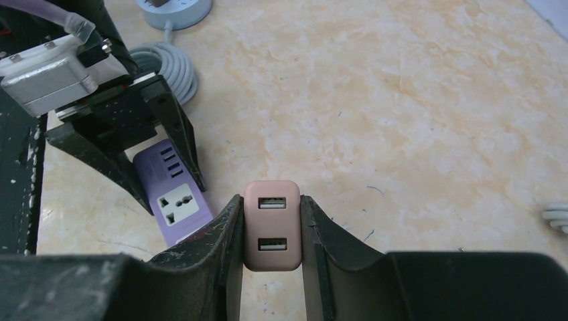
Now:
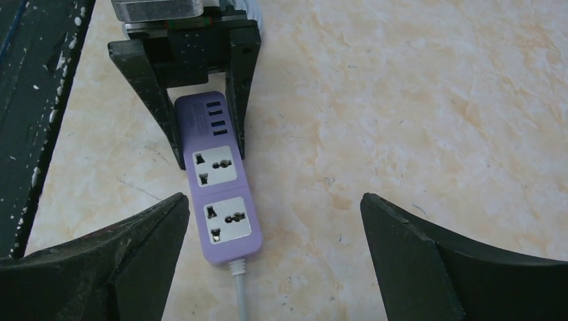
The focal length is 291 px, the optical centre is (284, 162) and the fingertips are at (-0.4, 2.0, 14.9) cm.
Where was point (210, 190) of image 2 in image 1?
[178, 226]
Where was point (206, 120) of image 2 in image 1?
[163, 166]
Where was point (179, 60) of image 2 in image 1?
[116, 126]
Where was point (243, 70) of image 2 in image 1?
[169, 117]
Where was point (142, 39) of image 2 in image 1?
[71, 121]
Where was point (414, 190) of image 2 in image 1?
[366, 173]
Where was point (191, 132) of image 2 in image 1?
[152, 180]
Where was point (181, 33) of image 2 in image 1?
[101, 106]
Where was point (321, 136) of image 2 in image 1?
[268, 149]
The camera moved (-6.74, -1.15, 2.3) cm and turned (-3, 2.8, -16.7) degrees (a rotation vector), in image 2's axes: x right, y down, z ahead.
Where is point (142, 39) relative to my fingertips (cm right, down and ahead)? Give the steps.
In image 1: (71, 121)
Lens distortion: small
Without the rotation = (71, 121) rotated by (3, -2.8, 16.7) degrees = (70, 39)
Disparity in x = 70 − 142 = -72 px
Pixels from centre = 70 − 284 = -214 px
Depth = (focal length × move right − pixels from centre × move ahead) ÷ disparity = (291 × (-6.74) − (-214) × 2.3) ÷ (-72) = (-1961.34 − (-492.2)) ÷ (-72) = -1469.14 ÷ (-72) = 20.4 cm
Right of the camera ≈ -10.1 cm
Down from the camera ≈ -8.8 cm
Offset = (right, down, depth) − fingertips = (-10.1, -8.8, 20.4) − (-0.4, 2.0, 14.9) = (-9.7, -10.8, 5.5) cm
Between the fingers? no
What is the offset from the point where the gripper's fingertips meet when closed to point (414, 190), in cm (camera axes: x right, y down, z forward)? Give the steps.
In image 1: (366, 173)
Lens distortion: small
Without the rotation = (366, 173) rotated by (3, -2.8, 16.7) degrees = (347, 179)
Disparity in x = 347 − 414 = -67 px
Pixels from centre = 347 − 284 = 63 px
Depth = (focal length × move right − pixels from centre × move ahead) ÷ disparity = (291 × (-6.74) − 63 × 2.3) ÷ (-67) = (-1961.34 − 144.9) ÷ (-67) = -2106.24 ÷ (-67) = 31.4 cm
Right of the camera ≈ 14.2 cm
Down from the camera ≈ 3.1 cm
Offset = (right, down, depth) − fingertips = (14.2, 3.1, 31.4) − (-0.4, 2.0, 14.9) = (14.6, 1.1, 16.5) cm
Between the fingers? no
